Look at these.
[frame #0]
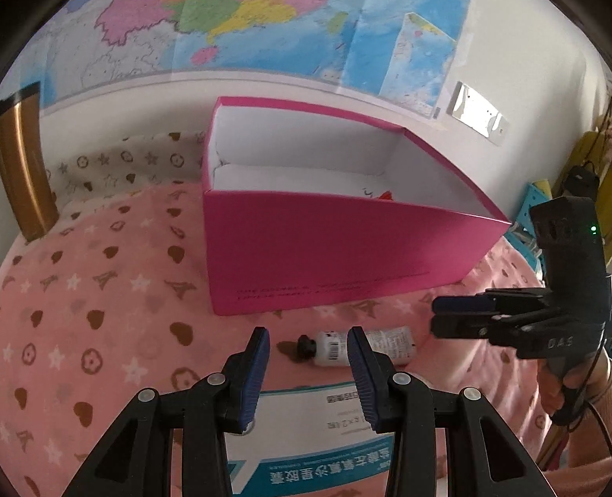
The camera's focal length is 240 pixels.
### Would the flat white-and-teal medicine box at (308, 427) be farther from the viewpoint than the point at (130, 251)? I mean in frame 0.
No.

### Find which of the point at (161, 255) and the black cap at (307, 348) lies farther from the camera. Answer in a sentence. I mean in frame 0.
The point at (161, 255) is further.

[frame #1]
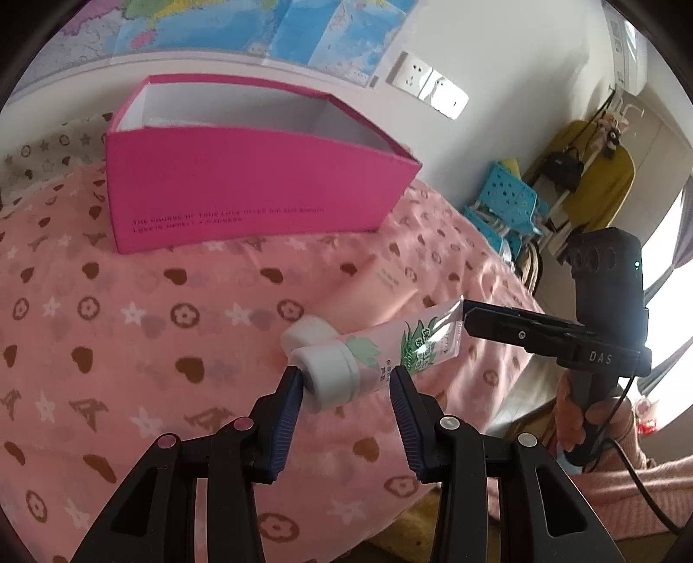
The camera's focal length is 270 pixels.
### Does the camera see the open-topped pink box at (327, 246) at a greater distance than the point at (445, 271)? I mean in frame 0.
No.

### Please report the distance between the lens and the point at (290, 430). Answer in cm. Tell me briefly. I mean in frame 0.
Roughly 10 cm from the viewpoint.

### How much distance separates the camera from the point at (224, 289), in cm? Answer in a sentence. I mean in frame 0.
It's 15 cm away.

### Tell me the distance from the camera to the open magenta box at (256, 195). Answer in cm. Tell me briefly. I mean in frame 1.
Close to 19 cm.

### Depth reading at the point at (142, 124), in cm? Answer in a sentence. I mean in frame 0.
I'd estimate 26 cm.

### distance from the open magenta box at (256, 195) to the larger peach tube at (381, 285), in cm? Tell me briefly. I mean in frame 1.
Roughly 13 cm in a straight line.

